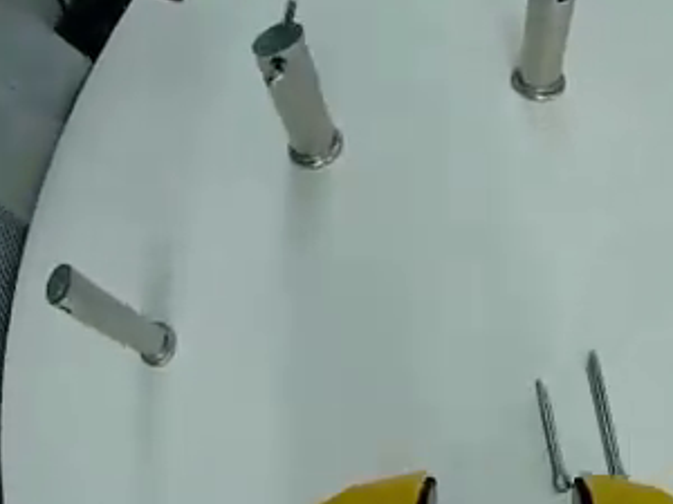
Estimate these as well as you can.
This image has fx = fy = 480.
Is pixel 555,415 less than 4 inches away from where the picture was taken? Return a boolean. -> false
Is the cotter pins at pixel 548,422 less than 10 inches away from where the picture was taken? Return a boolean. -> true
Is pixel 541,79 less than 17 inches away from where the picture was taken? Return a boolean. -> true
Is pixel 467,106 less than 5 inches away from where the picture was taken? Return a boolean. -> false
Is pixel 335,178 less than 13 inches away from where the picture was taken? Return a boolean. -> true
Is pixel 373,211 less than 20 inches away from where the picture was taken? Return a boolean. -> true
